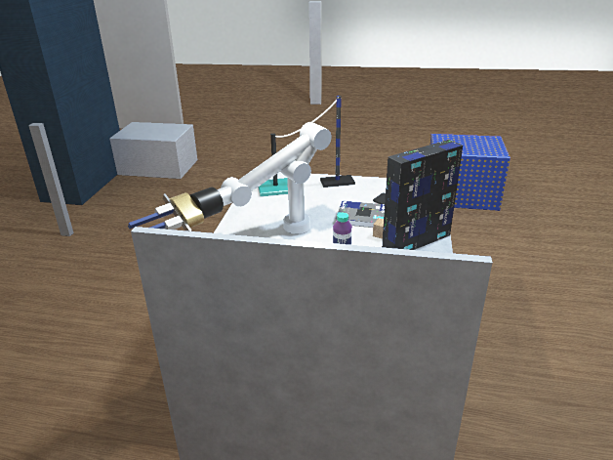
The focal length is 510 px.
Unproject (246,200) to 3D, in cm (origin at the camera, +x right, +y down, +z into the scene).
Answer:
(-17.0, -8.4, 143.9)

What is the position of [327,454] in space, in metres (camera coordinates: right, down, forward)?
(0.053, 0.575, 1.335)

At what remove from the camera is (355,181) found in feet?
6.069

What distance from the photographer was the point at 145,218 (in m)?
1.274

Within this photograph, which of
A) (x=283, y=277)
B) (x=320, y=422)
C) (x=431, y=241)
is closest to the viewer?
(x=283, y=277)

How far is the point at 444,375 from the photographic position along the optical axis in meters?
1.123

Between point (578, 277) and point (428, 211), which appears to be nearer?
point (428, 211)

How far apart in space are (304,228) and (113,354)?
979 millimetres

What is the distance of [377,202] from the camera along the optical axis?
170.2 cm

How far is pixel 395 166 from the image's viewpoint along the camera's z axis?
4.275ft

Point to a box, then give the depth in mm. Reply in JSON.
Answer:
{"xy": [421, 195], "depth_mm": 1376}

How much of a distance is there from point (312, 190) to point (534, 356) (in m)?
1.028

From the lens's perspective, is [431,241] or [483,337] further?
[483,337]

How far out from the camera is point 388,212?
138.6cm

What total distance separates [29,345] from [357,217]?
1415 mm

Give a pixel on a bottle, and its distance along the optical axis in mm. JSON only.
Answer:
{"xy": [342, 230], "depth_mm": 1405}

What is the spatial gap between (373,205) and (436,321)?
0.658m

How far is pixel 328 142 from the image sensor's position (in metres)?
1.459

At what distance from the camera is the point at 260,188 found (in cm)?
177.6
